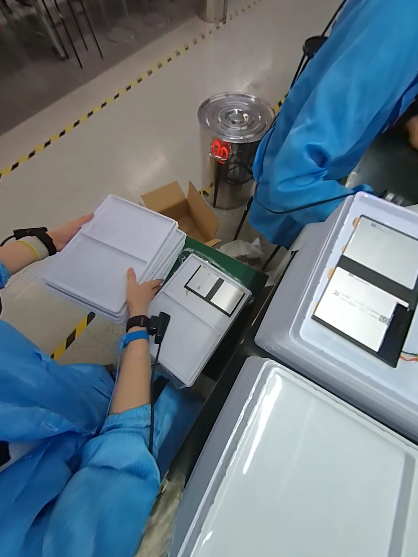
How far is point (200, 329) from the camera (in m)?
0.542
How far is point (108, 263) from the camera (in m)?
0.502
